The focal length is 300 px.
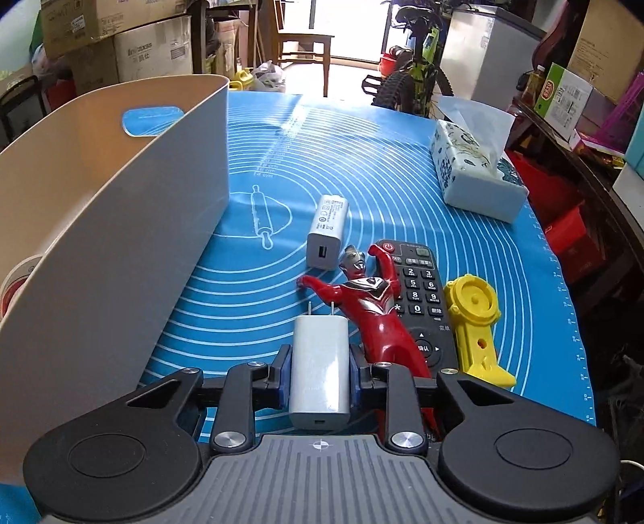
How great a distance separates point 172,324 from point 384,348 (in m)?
0.139

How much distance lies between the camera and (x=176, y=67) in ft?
2.574

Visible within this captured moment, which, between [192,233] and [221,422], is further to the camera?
[192,233]

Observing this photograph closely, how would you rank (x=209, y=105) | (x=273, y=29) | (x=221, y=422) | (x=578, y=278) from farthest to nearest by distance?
(x=273, y=29), (x=578, y=278), (x=209, y=105), (x=221, y=422)

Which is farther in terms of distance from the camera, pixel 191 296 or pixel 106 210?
pixel 191 296

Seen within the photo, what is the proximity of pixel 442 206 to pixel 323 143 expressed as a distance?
16.6 cm

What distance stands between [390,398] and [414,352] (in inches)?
2.86

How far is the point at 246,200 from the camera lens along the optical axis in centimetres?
26.8

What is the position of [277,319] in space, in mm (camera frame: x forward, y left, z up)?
(197, 28, -24)

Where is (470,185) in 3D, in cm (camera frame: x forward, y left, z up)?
(26.5, -15.1, 9.8)

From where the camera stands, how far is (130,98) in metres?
0.199

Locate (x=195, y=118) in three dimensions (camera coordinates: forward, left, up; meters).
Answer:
(0.138, 0.069, 0.090)

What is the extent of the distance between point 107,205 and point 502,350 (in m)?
0.255

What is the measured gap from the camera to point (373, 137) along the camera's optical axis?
1.222 feet

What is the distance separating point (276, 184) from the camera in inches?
11.29

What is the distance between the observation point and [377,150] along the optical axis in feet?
1.152

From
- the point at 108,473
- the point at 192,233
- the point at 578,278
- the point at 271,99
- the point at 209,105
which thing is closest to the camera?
the point at 108,473

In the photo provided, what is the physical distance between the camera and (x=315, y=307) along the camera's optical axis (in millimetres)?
205

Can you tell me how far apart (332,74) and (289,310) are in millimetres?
2586

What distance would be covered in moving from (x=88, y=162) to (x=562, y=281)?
20.66 inches

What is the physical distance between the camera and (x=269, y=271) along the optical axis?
22.0cm

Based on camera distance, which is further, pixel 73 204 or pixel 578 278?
pixel 578 278

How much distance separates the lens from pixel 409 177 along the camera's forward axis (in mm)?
318
